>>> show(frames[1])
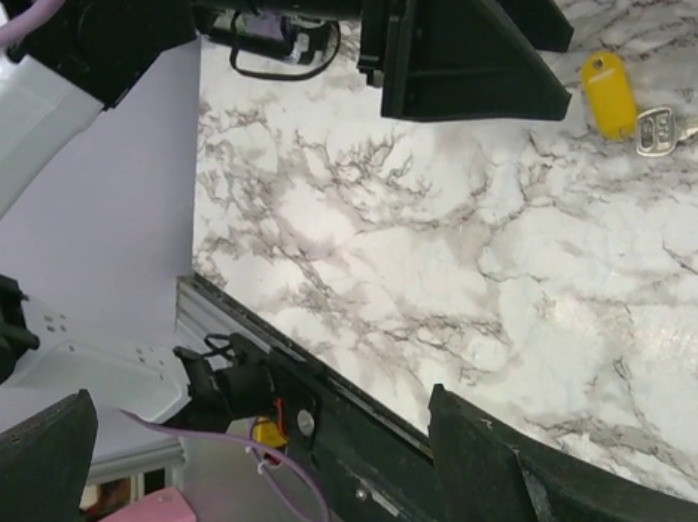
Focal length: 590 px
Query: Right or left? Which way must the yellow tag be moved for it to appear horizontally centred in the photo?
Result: left
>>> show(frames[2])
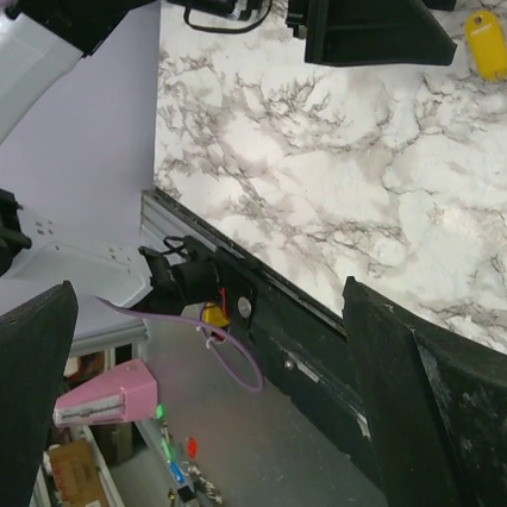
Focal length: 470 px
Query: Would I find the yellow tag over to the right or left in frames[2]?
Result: right
